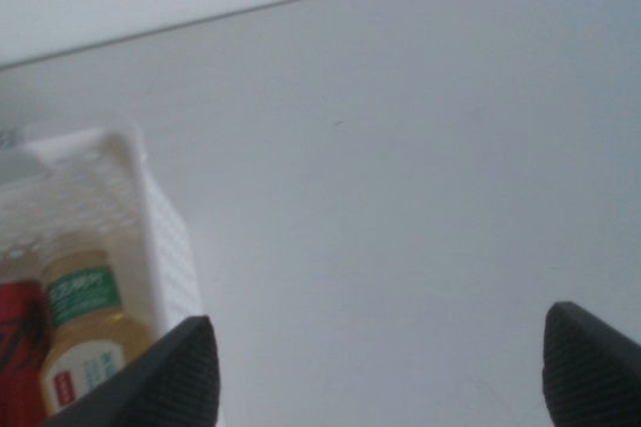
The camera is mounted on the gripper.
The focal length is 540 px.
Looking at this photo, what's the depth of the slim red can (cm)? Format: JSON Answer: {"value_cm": 34.2}
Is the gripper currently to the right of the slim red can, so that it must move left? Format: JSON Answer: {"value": true}
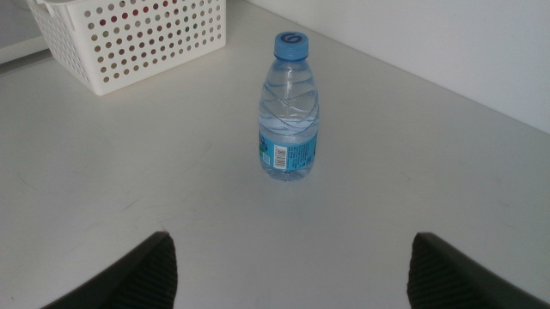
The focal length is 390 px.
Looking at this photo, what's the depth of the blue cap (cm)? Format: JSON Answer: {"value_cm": 35.6}
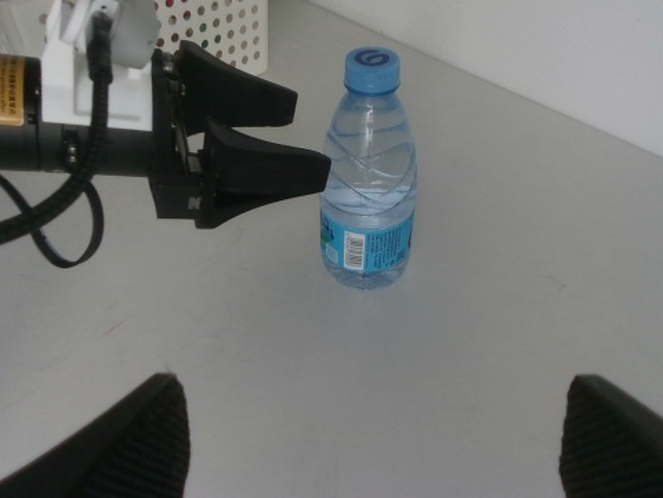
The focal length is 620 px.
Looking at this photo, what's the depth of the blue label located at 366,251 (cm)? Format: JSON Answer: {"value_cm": 42.5}
